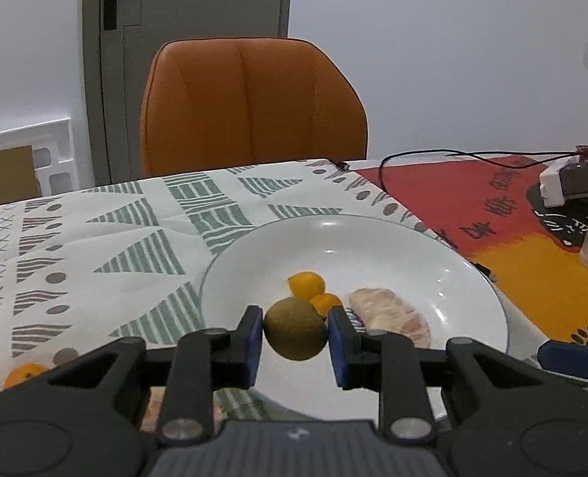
Q: Is the white plate at [406, 250] out past 14 centimetres from the camera?
A: yes
Q: Need the farther of the green-brown fruit at [294, 335] and the point at [242, 358] from the camera.
A: the green-brown fruit at [294, 335]
Q: How much distance lies between the white plate at [406, 250] and the point at [131, 233], point to point?
A: 25.1 centimetres
Q: Find the distance between the green-brown fruit at [294, 335] and the point at [242, 358].
A: 4.0 centimetres
